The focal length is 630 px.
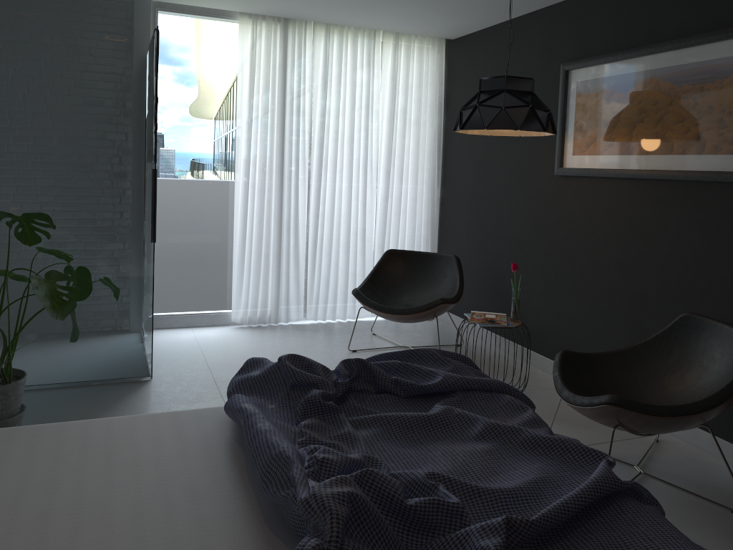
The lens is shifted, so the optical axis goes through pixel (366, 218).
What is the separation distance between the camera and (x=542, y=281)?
4.33 metres

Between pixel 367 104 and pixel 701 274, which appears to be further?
pixel 367 104

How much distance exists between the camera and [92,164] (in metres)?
3.60

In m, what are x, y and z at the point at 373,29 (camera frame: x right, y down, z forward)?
(0.06, -1.59, 5.33)

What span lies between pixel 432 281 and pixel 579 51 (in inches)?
78.0

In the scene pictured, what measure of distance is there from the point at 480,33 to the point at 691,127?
2275 mm

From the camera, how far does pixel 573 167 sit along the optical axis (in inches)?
159

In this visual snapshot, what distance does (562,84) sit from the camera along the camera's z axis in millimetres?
4094

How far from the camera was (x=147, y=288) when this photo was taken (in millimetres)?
3771

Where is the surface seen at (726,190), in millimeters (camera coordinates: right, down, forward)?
(1730, -133, 3035)

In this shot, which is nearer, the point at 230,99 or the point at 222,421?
the point at 222,421

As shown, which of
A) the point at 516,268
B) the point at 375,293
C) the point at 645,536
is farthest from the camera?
the point at 375,293

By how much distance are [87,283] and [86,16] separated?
4.85ft

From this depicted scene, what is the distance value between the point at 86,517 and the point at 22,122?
2.56 meters

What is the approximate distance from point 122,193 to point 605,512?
10.0ft

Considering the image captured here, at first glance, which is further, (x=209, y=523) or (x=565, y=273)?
(x=565, y=273)

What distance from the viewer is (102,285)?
3.67 meters

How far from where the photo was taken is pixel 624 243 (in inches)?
143

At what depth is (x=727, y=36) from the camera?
3.00 m

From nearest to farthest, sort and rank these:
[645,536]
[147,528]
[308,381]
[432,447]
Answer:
[645,536], [147,528], [432,447], [308,381]

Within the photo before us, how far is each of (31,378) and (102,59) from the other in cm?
185

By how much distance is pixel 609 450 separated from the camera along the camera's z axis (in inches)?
101

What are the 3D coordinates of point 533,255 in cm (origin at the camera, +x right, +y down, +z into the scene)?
(117, 26, 443)
